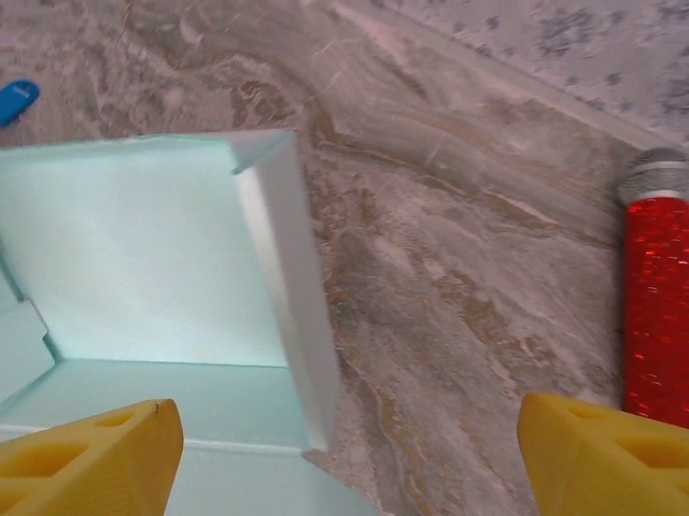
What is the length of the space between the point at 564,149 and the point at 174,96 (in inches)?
12.86

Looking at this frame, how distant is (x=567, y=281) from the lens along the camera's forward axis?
313mm

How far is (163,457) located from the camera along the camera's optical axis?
0.285 feet

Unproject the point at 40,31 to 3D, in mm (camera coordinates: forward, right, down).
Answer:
(350, -257, -191)

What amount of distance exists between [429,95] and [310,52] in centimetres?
11.0

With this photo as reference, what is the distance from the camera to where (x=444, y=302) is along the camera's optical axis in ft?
0.984

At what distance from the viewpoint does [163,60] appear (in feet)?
1.150

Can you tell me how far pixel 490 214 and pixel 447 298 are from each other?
79 mm

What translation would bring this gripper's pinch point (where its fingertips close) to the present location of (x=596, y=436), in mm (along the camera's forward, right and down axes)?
(-24, 41, -5)

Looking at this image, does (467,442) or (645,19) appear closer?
(467,442)

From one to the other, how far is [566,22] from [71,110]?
0.405 meters

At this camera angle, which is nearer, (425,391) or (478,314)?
(425,391)

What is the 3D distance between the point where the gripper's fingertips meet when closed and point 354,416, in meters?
0.188

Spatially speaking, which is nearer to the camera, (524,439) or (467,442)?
(524,439)

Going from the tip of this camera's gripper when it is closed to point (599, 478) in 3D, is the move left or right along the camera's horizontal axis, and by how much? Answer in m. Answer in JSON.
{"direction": "right", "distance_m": 0.039}

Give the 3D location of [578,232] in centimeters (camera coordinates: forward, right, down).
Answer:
(32.7, 18.2, -2.0)

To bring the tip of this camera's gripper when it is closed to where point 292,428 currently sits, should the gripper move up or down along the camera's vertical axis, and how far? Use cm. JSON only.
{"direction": "down", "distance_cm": 2.9}

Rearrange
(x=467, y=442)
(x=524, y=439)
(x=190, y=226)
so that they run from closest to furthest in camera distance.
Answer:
(x=524, y=439)
(x=190, y=226)
(x=467, y=442)

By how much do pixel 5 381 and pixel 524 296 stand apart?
12.08 inches

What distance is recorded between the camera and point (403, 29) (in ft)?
1.265

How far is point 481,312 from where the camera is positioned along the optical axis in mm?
300

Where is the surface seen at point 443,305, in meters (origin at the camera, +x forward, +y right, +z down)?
(0.299, 0.069, 0.034)

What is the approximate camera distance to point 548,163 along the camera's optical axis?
13.65 inches

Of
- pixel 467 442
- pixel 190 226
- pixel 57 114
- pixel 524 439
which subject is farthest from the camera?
pixel 57 114

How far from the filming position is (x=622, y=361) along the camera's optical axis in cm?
29.5

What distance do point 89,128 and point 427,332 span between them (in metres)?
0.300

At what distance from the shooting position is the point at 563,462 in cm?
7.7
